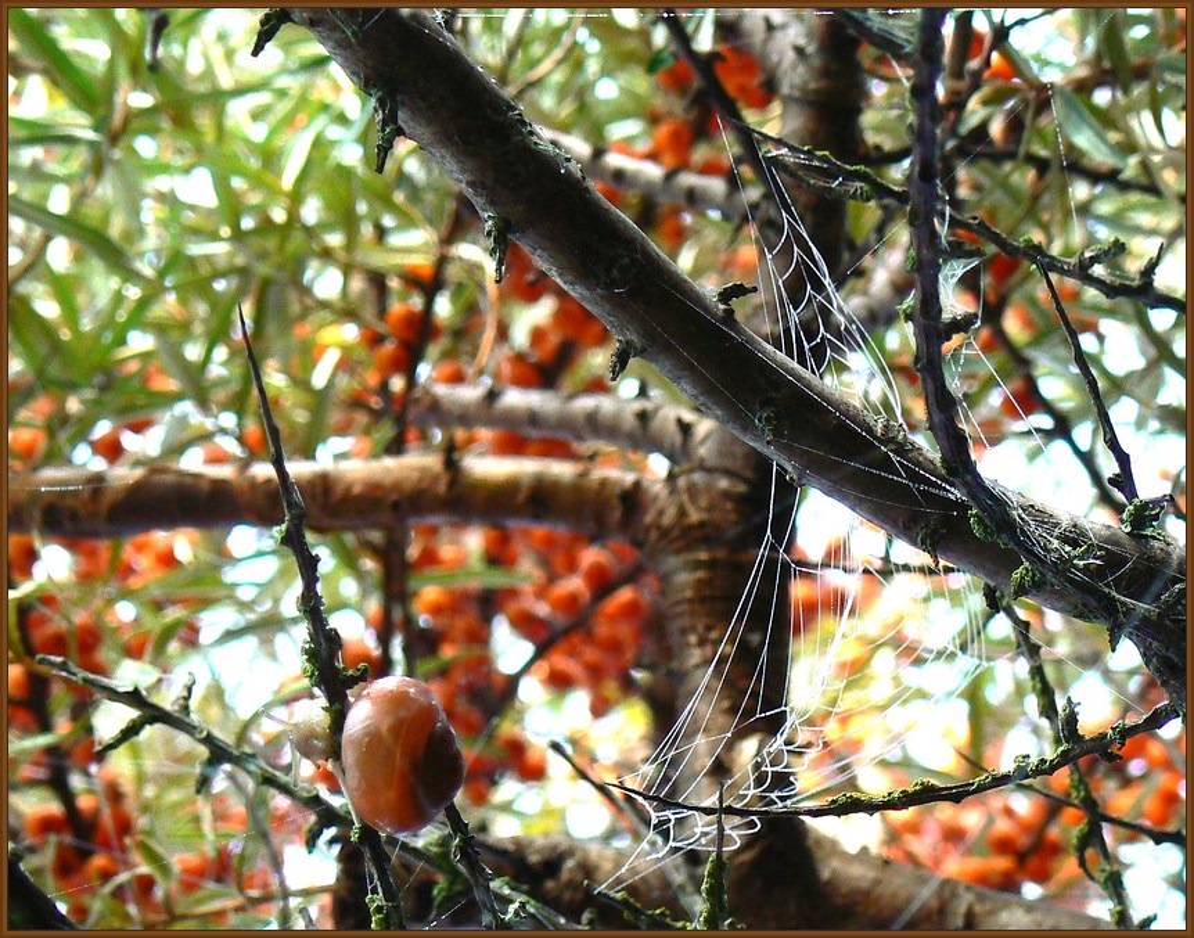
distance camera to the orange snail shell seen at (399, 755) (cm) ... 20.6
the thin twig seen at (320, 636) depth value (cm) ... 20.7
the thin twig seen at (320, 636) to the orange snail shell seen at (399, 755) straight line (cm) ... 1.7
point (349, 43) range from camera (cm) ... 19.9
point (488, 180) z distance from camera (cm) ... 20.6
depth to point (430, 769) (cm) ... 20.8
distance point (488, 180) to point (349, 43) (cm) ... 2.2
